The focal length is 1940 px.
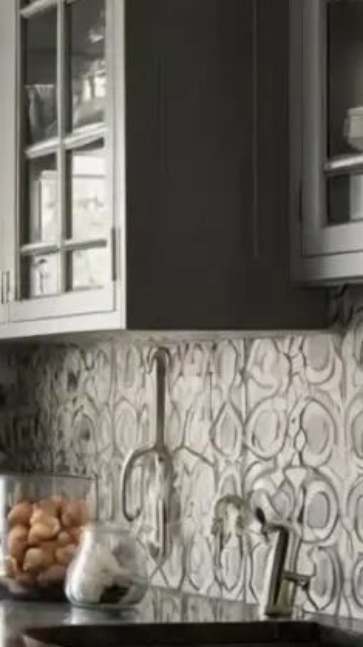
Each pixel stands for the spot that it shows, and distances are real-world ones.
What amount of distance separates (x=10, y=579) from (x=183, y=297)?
31.9 inches

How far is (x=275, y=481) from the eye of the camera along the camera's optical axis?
3.33m

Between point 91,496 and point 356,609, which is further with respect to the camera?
point 91,496

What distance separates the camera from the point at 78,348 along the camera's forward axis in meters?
4.12

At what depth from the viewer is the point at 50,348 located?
430cm

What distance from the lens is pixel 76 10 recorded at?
10.8 ft

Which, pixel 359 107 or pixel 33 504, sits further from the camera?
pixel 33 504

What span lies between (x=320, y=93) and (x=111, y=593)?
3.19 feet

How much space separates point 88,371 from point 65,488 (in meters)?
0.38

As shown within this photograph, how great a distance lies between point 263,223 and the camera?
3.06 metres

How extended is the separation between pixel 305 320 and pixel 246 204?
212mm

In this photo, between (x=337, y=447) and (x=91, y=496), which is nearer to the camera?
(x=337, y=447)

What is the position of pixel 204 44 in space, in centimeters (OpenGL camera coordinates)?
(4, 44, -308)

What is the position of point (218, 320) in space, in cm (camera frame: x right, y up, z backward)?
(6, 0, -305)

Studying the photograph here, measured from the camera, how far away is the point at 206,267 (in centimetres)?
306

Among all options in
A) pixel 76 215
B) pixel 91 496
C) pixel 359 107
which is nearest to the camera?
pixel 359 107

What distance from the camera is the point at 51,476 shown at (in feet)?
12.3

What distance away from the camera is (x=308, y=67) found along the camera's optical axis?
2937 mm

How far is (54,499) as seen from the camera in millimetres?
3726

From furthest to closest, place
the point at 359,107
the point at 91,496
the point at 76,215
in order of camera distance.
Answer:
the point at 91,496 → the point at 76,215 → the point at 359,107

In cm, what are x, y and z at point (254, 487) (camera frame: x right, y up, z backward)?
(13, -29, -340)

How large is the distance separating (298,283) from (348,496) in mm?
371

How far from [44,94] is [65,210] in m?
0.26
